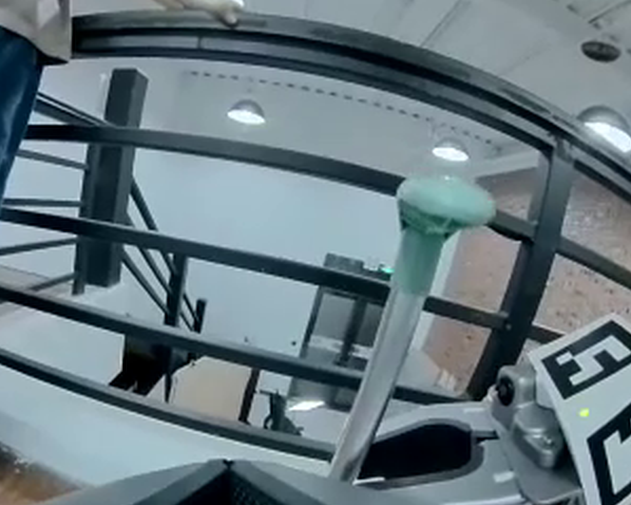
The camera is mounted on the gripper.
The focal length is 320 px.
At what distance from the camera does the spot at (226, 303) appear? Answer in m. 4.792
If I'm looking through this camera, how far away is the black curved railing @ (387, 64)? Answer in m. 0.490
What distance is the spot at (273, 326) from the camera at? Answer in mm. 5086
